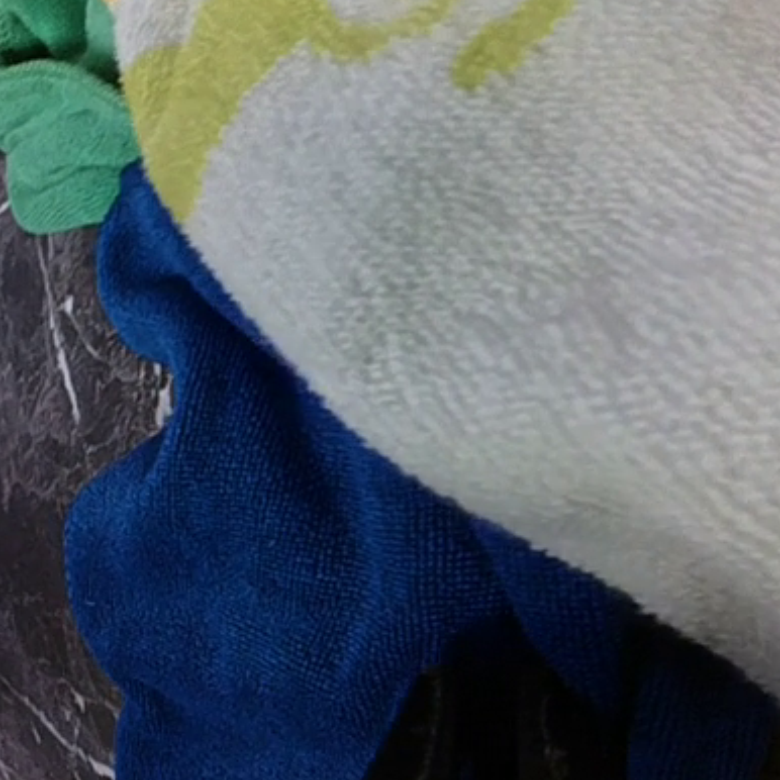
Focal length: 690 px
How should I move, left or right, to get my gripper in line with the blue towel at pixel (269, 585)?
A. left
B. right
A
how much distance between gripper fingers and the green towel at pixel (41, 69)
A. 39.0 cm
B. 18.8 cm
B
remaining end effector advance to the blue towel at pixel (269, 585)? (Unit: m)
0.018 m
